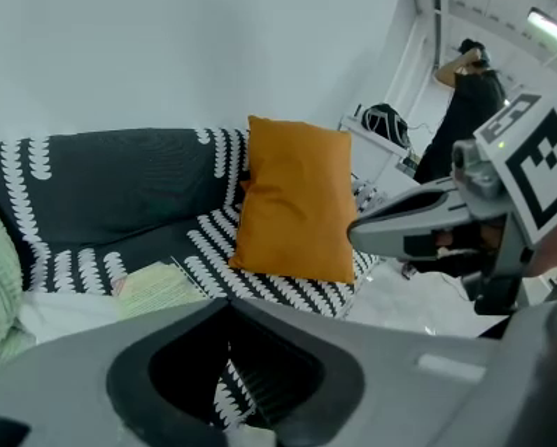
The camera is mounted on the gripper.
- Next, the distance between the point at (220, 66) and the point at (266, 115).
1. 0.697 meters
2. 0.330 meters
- 2
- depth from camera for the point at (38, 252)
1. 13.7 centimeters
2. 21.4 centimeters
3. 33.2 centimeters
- 3
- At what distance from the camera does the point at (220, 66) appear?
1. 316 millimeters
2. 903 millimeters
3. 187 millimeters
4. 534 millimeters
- 4
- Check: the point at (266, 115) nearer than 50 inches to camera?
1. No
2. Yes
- 2
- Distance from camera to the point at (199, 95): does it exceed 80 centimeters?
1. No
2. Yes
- 1
